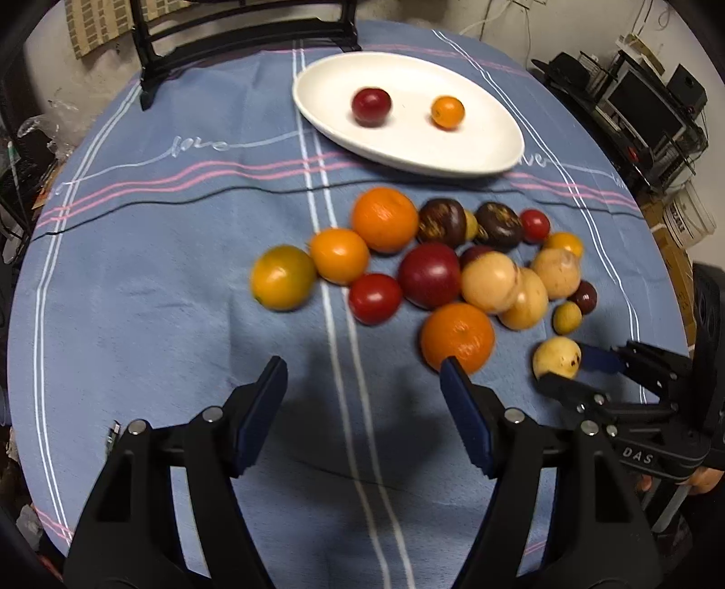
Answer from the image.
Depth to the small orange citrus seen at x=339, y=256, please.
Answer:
162mm
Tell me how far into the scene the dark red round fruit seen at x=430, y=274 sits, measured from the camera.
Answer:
158mm
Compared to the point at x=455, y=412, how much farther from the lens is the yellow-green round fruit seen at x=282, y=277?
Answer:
54mm
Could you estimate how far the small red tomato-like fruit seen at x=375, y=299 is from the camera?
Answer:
158mm
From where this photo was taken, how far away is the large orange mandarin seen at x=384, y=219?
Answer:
168mm
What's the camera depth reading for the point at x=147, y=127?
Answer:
229mm
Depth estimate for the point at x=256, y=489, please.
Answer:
120mm
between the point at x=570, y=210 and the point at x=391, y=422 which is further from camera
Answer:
The point at x=570, y=210
